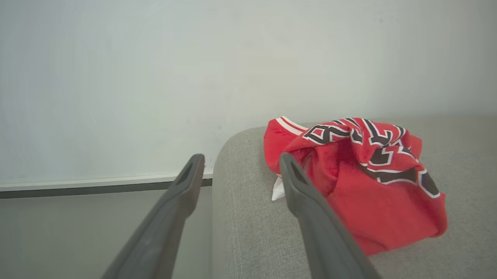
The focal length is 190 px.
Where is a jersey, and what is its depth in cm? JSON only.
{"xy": [368, 174], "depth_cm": 16.8}
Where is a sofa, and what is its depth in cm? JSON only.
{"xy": [248, 217], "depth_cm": 25.4}
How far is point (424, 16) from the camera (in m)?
0.427
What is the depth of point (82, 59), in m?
0.415
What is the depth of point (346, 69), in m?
0.494
